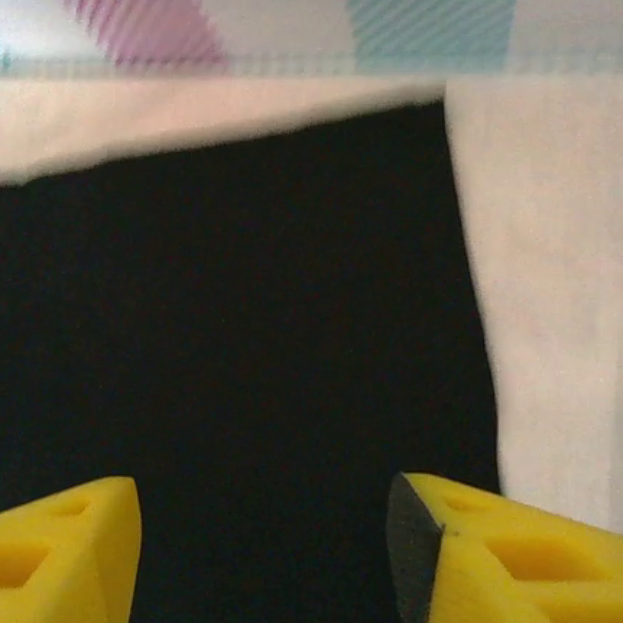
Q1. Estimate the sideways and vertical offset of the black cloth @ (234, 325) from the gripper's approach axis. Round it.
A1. left 1cm and down 9cm

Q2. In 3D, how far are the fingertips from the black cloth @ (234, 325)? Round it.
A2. 24cm

